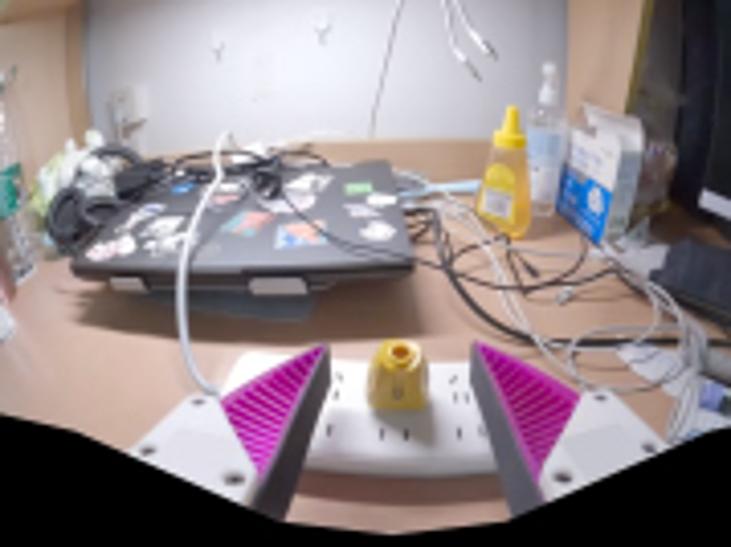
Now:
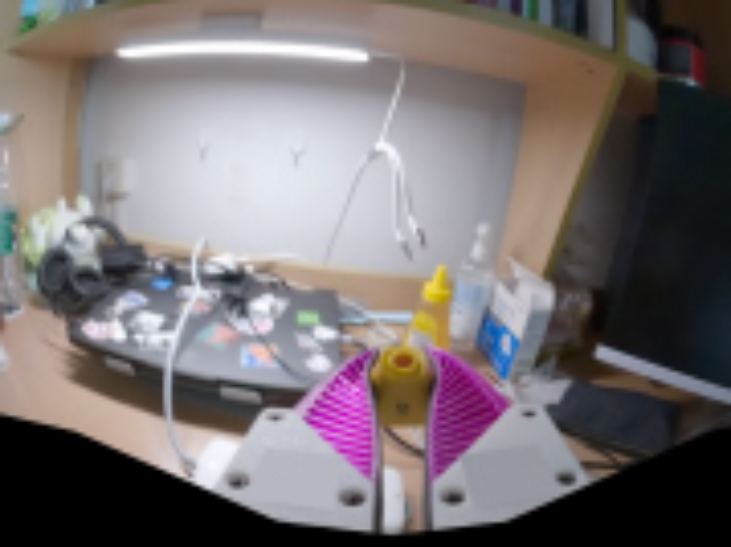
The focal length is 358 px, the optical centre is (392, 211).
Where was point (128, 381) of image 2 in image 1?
[142, 304]
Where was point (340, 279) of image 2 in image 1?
[392, 149]
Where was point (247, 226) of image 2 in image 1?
[278, 121]
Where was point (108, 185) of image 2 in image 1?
[121, 118]
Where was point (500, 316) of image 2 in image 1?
[582, 169]
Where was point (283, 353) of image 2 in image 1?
[331, 226]
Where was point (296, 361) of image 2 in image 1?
[348, 232]
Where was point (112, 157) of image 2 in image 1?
[123, 88]
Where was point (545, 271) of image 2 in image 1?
[626, 111]
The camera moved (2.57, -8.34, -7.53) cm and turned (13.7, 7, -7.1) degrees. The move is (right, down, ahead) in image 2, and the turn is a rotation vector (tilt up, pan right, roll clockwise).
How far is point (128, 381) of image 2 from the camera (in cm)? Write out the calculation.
Match in image 1: (142, 304)
Lens distortion: too large to triangulate
Depth by eye ≈ 30.1 cm
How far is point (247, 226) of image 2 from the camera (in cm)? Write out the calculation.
Match in image 1: (278, 121)
Lens distortion: too large to triangulate
Depth by eye ≈ 73.9 cm
